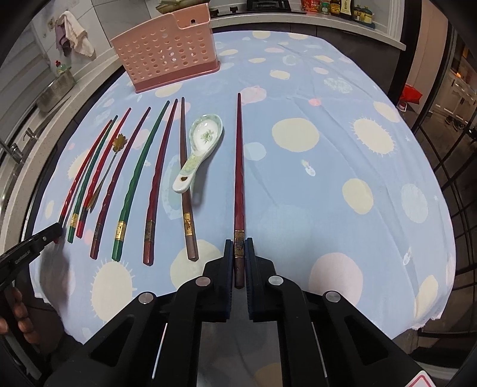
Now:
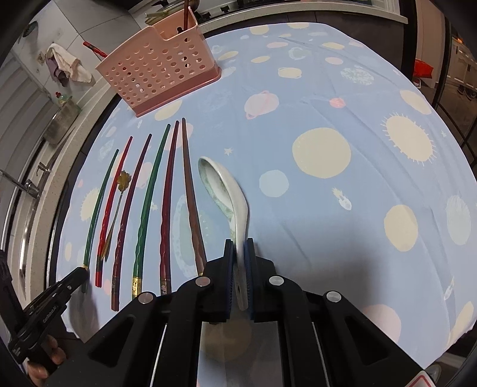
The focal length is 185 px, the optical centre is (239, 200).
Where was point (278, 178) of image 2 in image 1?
[258, 148]
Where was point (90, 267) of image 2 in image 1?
[72, 219]
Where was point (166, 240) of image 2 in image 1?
[156, 189]
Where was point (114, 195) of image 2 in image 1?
[108, 154]
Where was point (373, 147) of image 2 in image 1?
[338, 136]
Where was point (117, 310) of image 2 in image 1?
[95, 257]
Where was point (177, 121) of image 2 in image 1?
[177, 99]
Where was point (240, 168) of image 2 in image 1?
[228, 138]
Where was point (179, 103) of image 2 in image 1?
[179, 85]
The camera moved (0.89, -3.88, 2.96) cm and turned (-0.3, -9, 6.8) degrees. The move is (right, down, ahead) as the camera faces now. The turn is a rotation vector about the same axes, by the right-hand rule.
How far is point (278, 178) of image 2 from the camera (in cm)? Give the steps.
In image 1: (258, 148)
Lens distortion: small
Without the rotation = (258, 148) rotated by (0.3, 9, -6.8) degrees = (281, 142)
Shift in y = 142 − 178 = -36 px
Pixels from centre = 142 − 200 = -58 px
Depth = (focal length × move down − pixels from centre × move ahead) / shift = (185 × (-3.88) − (-58) × 2.96) / (-36) = (-717.8 − (-171.68)) / (-36) = -546.12 / (-36) = 15.2 cm
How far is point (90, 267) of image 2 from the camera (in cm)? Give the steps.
In image 1: (72, 219)
Lens distortion: too large to triangulate
Depth by eye ≈ 17.4 cm
